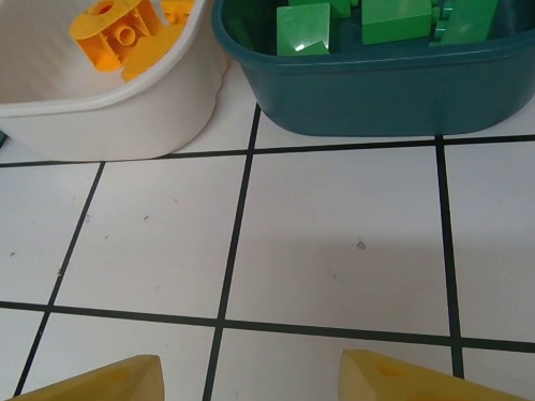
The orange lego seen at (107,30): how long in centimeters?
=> I'd say 5.9 cm.
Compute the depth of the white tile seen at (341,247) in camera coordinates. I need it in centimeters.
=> Roughly 19.9 cm.
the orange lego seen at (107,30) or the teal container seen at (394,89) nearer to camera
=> The teal container is the nearer one.
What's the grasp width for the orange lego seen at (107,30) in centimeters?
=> About 4.2 cm.
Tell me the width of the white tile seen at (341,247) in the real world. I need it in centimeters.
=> 9.4 cm or so.
